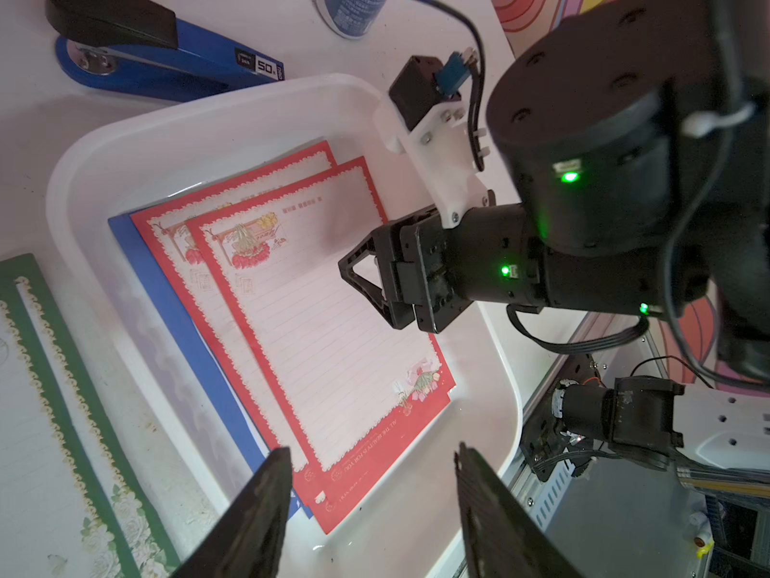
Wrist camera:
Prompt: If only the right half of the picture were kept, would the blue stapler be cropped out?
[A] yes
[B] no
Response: [A]

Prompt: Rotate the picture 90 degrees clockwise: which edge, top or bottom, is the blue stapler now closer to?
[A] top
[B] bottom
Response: [A]

